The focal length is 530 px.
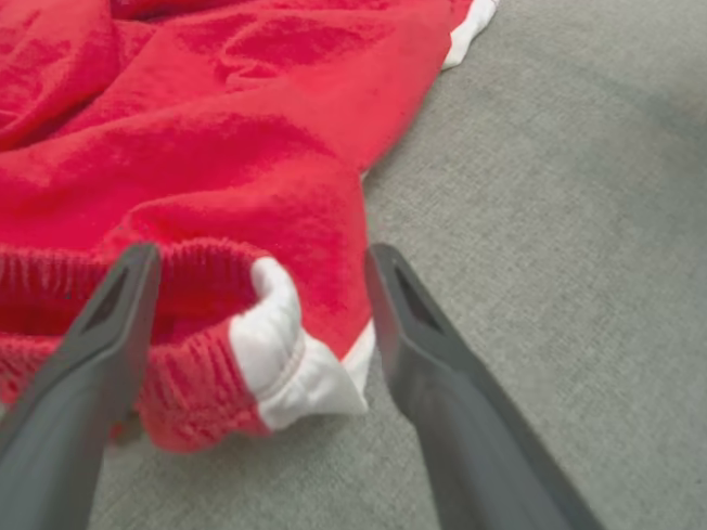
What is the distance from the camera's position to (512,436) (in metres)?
0.071

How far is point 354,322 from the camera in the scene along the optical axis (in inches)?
5.44

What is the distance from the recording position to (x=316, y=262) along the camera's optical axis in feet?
0.463

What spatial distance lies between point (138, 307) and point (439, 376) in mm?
47

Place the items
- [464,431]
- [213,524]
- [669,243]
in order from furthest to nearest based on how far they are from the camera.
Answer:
[669,243] > [213,524] > [464,431]

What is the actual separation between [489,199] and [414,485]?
10.2cm

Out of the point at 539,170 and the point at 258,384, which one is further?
the point at 539,170

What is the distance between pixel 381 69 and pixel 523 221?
0.076m

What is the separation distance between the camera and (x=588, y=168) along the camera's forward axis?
0.212 m

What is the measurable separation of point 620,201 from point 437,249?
7.7 cm

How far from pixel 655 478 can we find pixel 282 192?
0.119m

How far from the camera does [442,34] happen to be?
0.739 ft

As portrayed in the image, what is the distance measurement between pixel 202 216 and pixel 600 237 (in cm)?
13.4

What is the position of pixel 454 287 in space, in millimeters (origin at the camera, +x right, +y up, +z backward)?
(30, -7, -168)

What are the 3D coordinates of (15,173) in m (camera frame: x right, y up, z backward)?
(-0.096, 0.025, -0.137)

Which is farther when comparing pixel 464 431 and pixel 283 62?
pixel 283 62

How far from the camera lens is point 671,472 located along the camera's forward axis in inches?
5.83

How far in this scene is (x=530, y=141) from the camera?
0.711 ft

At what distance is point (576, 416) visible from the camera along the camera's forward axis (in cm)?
15.2

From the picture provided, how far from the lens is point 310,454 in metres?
0.132

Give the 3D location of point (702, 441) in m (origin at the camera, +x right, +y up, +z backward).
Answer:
(0.092, -0.047, -0.155)

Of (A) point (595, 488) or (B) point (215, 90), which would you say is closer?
(A) point (595, 488)

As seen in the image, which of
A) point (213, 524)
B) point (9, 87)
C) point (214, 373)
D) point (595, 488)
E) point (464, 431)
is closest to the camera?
point (464, 431)
